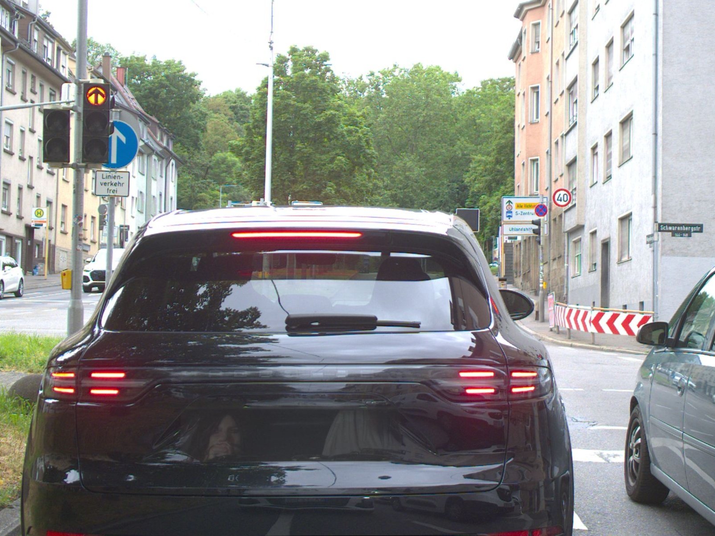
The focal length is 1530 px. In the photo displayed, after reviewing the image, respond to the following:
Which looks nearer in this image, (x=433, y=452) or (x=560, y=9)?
(x=433, y=452)

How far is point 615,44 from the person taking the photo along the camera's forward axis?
46.7 meters

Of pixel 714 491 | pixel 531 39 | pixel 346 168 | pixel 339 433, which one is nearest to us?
pixel 339 433

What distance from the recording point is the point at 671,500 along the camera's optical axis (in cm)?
905

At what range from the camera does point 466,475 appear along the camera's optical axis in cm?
495

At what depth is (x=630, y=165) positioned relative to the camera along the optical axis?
43.3 m

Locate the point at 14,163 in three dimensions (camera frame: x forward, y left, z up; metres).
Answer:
(73.10, 16.33, 4.97)

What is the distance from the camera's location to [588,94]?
53879mm

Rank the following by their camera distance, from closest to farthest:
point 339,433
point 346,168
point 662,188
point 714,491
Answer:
point 339,433
point 714,491
point 662,188
point 346,168

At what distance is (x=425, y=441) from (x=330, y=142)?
59.7 metres

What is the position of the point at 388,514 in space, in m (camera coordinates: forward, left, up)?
(4.78, -0.10, -0.77)

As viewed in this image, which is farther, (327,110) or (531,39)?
(531,39)

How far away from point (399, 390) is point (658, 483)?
4.57 m

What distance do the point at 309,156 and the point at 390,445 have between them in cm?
5659

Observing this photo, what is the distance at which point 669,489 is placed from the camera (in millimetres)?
9040

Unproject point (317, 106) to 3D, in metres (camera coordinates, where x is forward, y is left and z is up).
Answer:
(60.92, 1.58, 6.41)

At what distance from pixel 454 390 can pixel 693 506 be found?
124 inches

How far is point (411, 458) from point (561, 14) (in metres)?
59.4

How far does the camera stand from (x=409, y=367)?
16.3ft

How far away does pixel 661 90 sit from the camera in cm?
3820

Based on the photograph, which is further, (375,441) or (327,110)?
(327,110)

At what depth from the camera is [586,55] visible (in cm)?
5238

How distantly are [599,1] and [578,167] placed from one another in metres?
6.28
